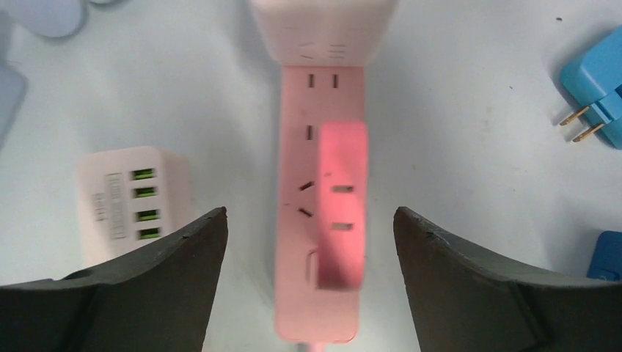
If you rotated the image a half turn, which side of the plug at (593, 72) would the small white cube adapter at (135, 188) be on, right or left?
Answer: right
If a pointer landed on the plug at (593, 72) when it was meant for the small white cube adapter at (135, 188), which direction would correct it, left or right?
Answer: left
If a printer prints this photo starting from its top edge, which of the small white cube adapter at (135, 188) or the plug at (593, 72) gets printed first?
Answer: the plug
